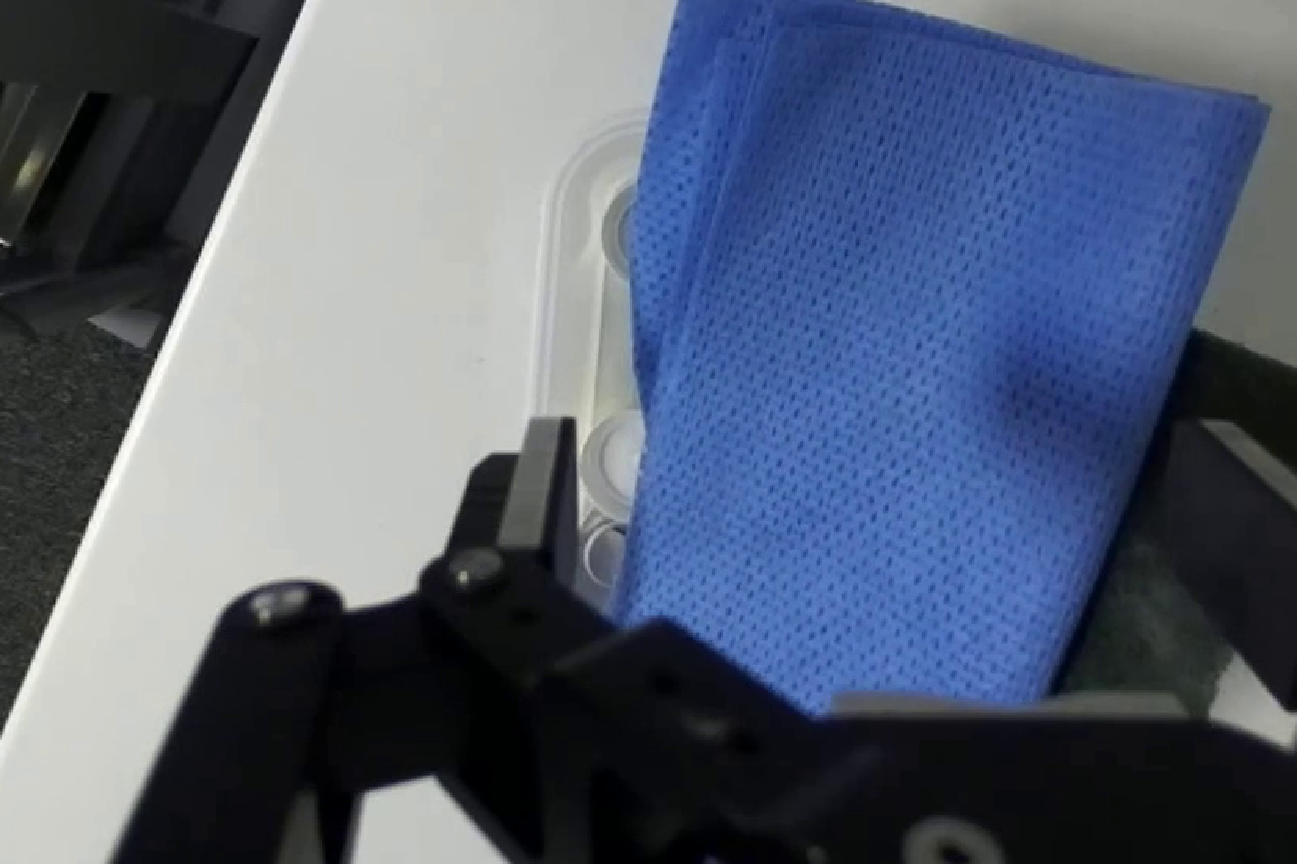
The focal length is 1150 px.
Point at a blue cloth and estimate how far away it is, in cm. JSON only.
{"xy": [937, 198], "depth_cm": 24.6}
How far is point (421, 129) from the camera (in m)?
0.307
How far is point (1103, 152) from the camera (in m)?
0.222
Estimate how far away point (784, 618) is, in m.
0.274
